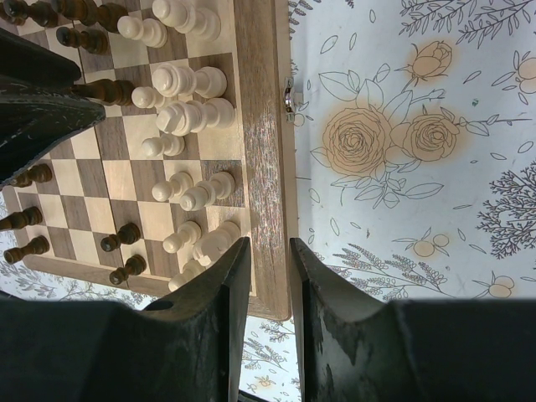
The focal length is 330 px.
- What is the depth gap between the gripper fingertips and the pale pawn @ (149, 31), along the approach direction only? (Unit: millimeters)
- Approx. 113 millimeters.
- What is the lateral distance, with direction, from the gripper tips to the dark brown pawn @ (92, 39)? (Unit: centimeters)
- 11.1 centimeters left.
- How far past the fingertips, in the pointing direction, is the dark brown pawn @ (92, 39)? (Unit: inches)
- Approx. 5.2 inches.
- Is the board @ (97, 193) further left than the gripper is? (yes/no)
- Yes.
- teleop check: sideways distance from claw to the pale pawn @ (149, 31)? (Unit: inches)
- 2.6 inches left.
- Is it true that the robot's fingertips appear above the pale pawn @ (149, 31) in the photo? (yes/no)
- No.
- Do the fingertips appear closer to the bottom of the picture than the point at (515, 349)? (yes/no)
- No.
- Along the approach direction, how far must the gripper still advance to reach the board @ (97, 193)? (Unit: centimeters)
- Approx. 9.3 centimeters.
